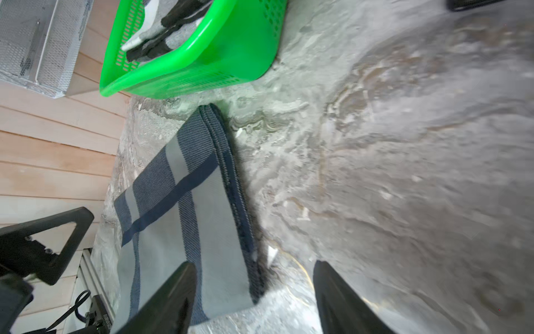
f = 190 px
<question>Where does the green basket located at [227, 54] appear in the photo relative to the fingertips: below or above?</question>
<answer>above</answer>
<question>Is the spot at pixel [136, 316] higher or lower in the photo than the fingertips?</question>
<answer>lower</answer>
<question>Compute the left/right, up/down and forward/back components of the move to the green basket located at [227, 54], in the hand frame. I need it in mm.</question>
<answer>31 mm to the left, 96 mm up, 136 mm forward</answer>
